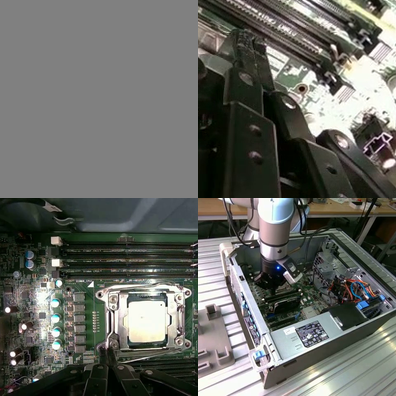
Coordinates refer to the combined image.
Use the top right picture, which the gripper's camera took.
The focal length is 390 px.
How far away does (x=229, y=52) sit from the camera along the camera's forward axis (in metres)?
0.144

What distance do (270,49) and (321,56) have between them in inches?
0.82

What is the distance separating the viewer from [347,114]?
18.8 cm

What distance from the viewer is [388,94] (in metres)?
0.185

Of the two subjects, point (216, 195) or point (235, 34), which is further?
point (235, 34)

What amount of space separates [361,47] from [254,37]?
0.041 meters

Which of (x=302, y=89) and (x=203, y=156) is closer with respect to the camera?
(x=203, y=156)

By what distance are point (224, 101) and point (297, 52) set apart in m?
0.063

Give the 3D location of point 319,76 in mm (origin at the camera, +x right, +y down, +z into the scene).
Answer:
(8, -9, 161)

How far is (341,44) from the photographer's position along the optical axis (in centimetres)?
16.1

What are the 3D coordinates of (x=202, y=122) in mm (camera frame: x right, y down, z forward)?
(-28, 7, 110)

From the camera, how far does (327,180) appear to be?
0.097 meters

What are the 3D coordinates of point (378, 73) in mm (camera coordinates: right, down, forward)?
(34, -11, 179)

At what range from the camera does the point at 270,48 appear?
165 mm

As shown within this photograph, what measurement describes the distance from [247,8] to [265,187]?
0.092 m

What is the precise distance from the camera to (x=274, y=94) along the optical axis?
131 mm

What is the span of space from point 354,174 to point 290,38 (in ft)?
0.223

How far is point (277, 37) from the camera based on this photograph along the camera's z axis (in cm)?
16.0

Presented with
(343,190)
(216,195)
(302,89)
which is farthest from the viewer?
(302,89)

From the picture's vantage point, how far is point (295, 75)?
17.4 cm

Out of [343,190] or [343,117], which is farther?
[343,117]

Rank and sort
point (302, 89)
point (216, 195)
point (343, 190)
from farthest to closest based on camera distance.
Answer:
point (302, 89)
point (343, 190)
point (216, 195)

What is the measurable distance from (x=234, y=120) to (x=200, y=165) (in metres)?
0.016
